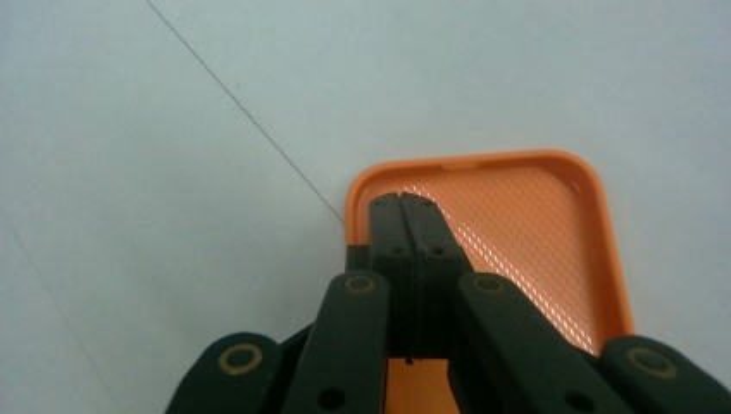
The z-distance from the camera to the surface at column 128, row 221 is 12.9 centimeters.
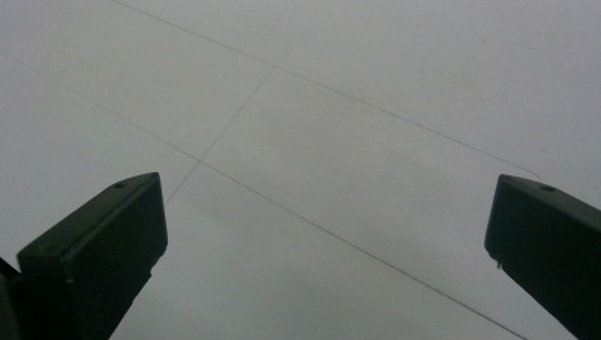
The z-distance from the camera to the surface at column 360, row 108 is 22.5 centimeters.
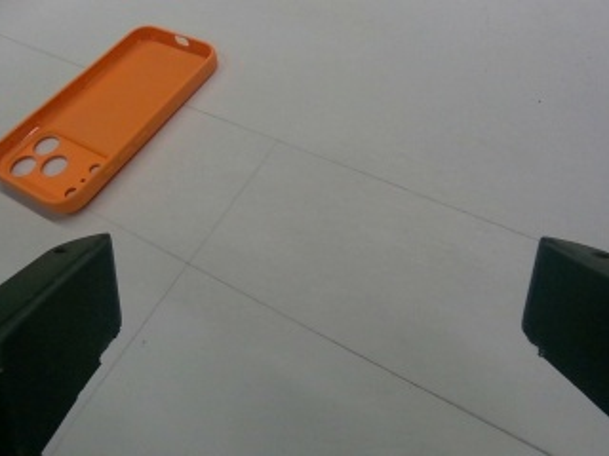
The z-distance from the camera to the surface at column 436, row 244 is 21.0 centimeters.
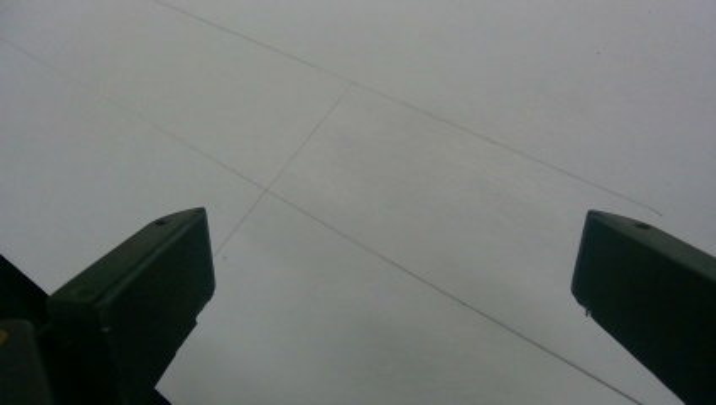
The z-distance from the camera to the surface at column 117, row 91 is 25.6 centimeters.
